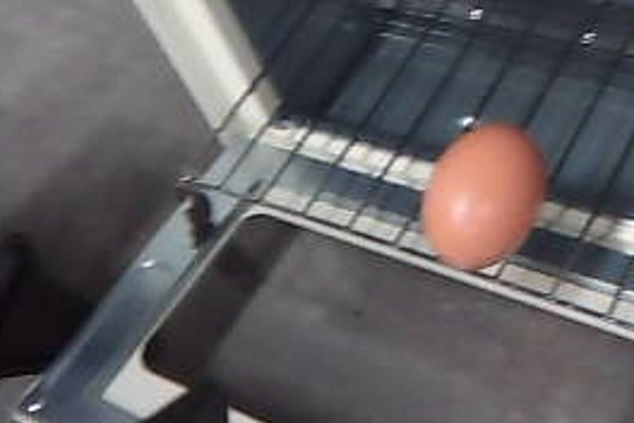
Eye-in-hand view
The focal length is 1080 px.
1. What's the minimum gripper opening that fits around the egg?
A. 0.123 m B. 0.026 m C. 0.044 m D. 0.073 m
C
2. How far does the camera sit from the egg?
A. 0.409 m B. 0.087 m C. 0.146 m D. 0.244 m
A
